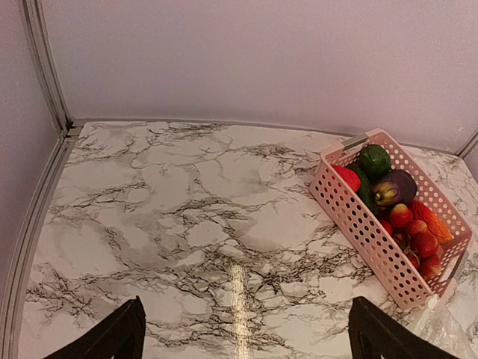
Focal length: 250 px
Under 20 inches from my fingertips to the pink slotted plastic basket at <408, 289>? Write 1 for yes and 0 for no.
1

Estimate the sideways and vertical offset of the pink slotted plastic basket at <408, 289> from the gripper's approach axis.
right: 9.4 inches, down: 6.8 inches

